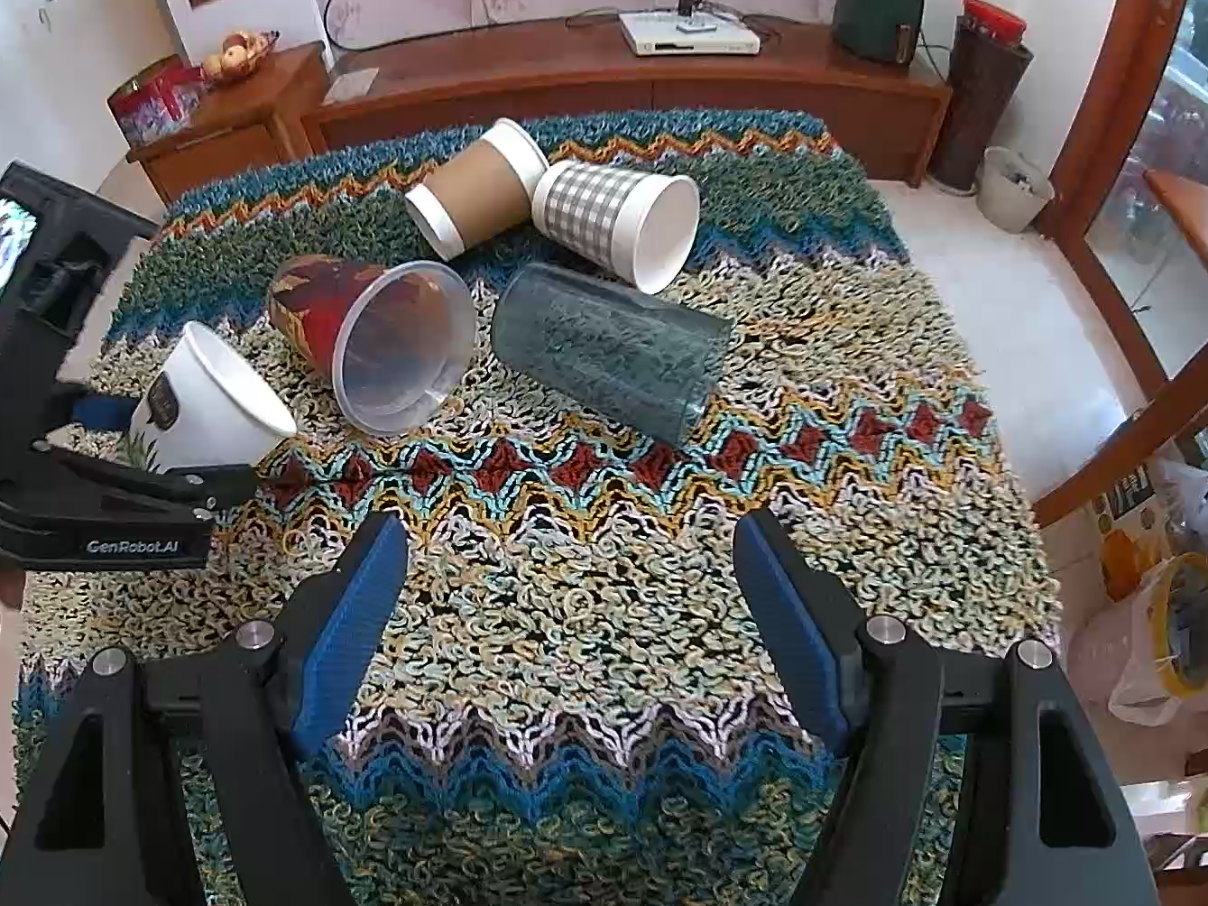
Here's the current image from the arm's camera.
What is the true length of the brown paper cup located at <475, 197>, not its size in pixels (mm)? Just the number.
90

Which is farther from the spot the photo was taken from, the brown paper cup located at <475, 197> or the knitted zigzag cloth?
brown paper cup

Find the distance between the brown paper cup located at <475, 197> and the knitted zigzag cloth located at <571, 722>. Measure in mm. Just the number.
292

